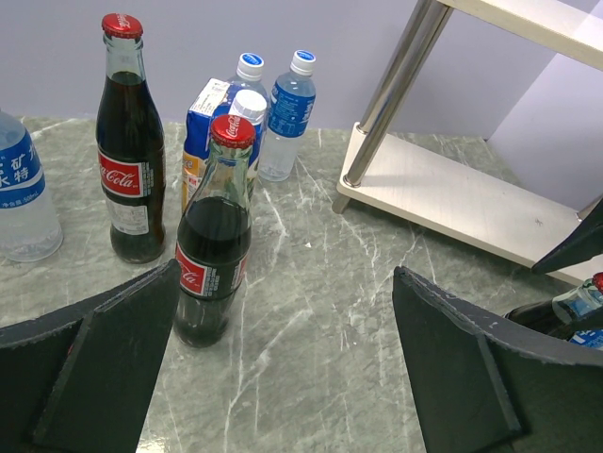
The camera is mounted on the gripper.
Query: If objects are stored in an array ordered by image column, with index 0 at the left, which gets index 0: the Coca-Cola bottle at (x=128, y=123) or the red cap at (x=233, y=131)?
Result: the Coca-Cola bottle
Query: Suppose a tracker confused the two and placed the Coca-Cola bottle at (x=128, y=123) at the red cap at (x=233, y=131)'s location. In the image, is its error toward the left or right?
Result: right
